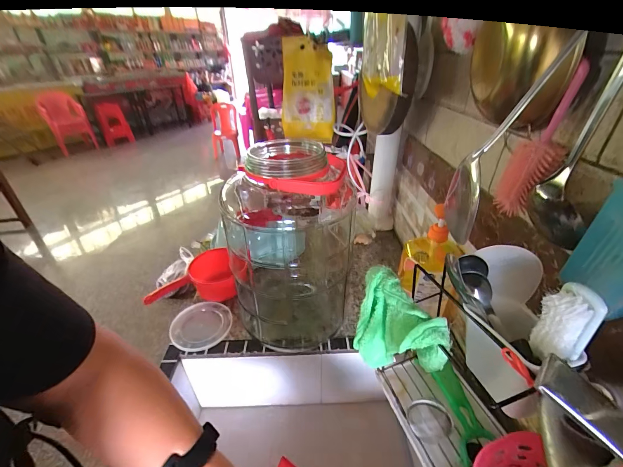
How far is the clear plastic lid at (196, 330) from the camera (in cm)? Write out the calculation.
Edge pixels: (169, 327), (231, 327)
True size parallel to the image plane ≈ 14.2 cm
Size in pixels = 231 − 169 = 62 px
Focal length ≈ 290 px
Depth = focal length × true size ÷ size in pixels = 290 × 14.2 ÷ 62 = 66.4 cm
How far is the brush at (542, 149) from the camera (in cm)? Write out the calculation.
Edge pixels: (589, 69), (494, 195)
True size parallel to the image plane ≈ 19.0 cm
Size in pixels = √((589 − 494)² + (195 − 69)²) = 158 px
Depth = focal length × true size ÷ size in pixels = 290 × 19.0 ÷ 158 = 34.9 cm
